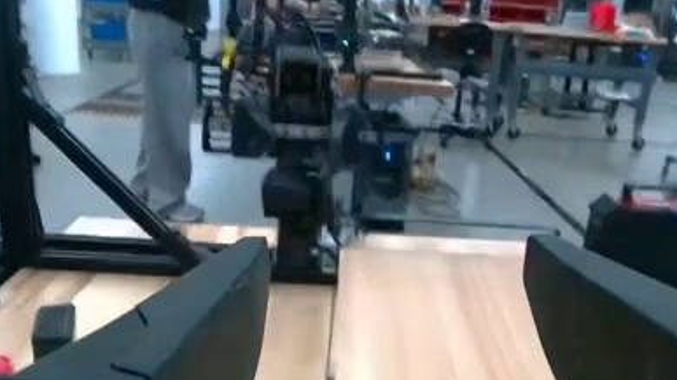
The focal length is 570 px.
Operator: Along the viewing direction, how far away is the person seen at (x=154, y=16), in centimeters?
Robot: The camera is 214.7 centimeters from the person seen at (x=154, y=16).
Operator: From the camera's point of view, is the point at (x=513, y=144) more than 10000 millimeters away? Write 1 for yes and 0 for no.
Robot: 0
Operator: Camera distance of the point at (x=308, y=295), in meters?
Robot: The camera is 0.735 meters from the point at (x=308, y=295).
